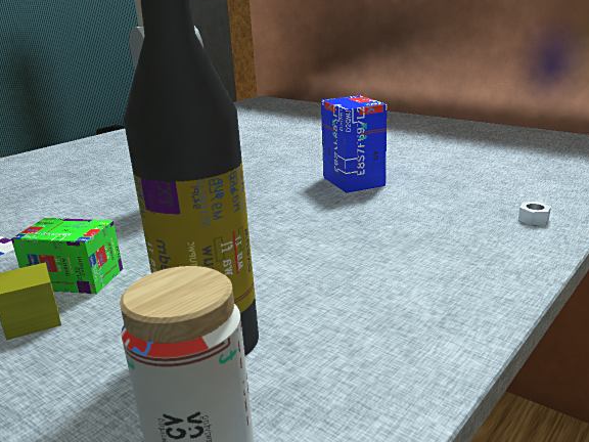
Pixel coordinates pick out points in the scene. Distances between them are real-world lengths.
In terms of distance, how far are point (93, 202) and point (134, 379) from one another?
54.4cm

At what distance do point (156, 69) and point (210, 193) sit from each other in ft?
0.28

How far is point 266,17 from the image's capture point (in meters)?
1.39

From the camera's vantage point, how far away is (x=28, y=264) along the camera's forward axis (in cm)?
54.7

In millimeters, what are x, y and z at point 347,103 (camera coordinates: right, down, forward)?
(72, -158, 758)

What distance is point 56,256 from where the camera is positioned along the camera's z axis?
1.758ft

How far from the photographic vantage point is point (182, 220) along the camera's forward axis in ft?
1.24

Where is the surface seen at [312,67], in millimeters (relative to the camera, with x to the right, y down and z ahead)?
(44, -368, 1346)

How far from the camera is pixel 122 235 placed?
0.67 m

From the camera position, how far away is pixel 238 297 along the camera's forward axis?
0.42m

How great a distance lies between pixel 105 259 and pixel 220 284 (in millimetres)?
300

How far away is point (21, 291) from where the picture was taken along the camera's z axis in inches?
18.58

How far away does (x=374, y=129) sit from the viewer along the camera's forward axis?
2.462 feet

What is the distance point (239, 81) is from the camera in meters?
2.13

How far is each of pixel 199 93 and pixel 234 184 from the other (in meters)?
0.07

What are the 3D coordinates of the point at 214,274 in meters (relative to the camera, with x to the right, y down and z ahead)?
(-0.044, 0.029, 0.307)
